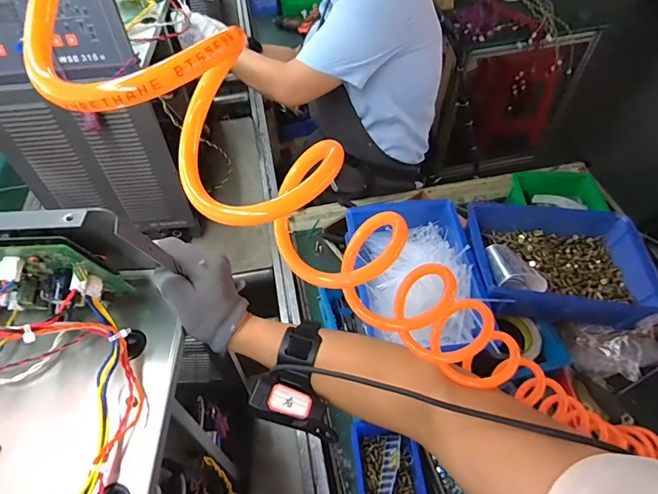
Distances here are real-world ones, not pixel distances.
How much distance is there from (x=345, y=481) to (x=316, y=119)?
764 millimetres

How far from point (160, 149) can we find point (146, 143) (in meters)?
0.03

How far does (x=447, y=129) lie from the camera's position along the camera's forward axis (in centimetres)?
191.1

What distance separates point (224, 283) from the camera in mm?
386

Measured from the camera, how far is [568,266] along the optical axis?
791 mm

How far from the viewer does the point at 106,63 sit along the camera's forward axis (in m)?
0.65

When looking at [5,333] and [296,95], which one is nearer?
[5,333]

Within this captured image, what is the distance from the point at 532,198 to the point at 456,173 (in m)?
1.01

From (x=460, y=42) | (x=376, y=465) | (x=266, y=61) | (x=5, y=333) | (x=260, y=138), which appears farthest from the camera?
(x=460, y=42)

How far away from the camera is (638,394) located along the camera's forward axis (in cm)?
73.1

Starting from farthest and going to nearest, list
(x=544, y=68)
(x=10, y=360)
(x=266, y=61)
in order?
(x=544, y=68) → (x=266, y=61) → (x=10, y=360)

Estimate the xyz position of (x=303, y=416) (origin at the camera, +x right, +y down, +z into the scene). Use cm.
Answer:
(-2.4, 15.3, 37.1)

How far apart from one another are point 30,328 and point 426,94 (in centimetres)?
89.0

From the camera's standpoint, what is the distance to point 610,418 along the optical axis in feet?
2.34

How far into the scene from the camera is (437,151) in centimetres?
199.7

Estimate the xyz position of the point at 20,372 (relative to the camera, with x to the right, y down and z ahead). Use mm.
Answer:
(-264, 108, 337)

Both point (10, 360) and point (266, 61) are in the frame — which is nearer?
point (10, 360)

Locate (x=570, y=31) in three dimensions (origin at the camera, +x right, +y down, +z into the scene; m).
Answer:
(0.991, -0.887, 1.765)

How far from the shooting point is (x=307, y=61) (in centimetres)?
82.6

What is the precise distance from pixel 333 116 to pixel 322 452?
69.2 cm

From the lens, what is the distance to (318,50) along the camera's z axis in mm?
815

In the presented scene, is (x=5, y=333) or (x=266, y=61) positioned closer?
(x=5, y=333)

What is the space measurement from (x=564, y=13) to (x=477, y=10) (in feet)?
1.58
